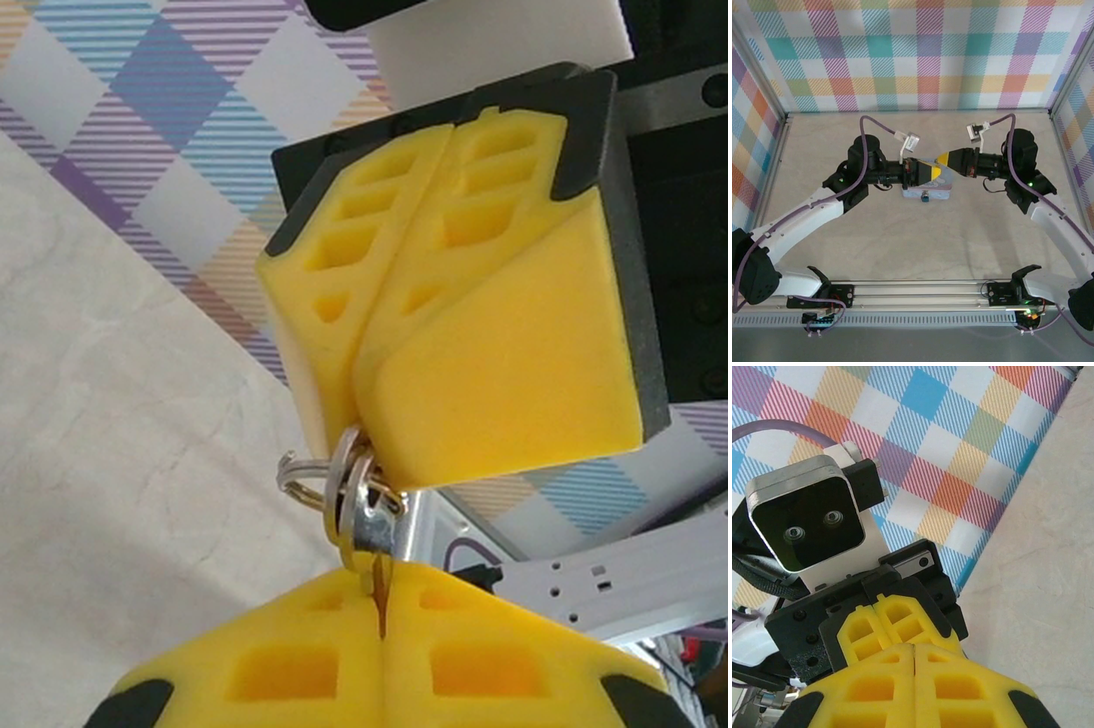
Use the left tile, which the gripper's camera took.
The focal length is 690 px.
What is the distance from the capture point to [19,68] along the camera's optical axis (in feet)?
2.133

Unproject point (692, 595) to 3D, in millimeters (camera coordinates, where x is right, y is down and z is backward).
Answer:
(184, 130, -381)

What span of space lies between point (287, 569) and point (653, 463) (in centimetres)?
42.5

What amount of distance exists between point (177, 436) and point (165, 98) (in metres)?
0.325

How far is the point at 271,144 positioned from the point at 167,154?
106 mm

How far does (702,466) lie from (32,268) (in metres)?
0.678

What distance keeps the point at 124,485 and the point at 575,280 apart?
1.500ft

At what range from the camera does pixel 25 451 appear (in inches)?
17.45

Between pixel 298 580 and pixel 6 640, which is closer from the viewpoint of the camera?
pixel 6 640

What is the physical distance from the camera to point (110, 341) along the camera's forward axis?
0.556m

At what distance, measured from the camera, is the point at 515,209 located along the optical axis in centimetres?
8.3

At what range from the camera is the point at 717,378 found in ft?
0.419

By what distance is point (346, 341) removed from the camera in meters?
0.078

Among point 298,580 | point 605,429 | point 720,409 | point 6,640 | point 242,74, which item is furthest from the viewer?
point 720,409

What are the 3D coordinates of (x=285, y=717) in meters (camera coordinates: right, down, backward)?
(-0.007, 0.030, -0.059)

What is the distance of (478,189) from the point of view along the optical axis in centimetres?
9.5

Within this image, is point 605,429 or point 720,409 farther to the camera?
point 720,409

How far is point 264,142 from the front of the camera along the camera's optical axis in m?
0.644

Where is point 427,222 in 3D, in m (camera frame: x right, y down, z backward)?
(0.008, -0.019, -0.089)

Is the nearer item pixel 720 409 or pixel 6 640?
pixel 6 640

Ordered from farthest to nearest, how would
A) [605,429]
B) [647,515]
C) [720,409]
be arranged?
[647,515] > [720,409] > [605,429]

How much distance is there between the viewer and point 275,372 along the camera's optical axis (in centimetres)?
75.1

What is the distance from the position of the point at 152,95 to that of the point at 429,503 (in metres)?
0.498
